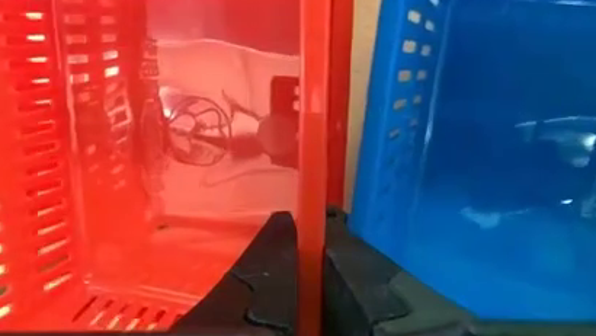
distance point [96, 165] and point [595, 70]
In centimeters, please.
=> 20.2 cm.
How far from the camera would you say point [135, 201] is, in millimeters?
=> 187 mm.
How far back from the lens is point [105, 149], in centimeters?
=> 18.4 cm.
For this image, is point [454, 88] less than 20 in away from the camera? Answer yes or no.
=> Yes.
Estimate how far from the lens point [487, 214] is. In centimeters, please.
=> 21.6 cm.
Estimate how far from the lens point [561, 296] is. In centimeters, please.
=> 21.5 cm.
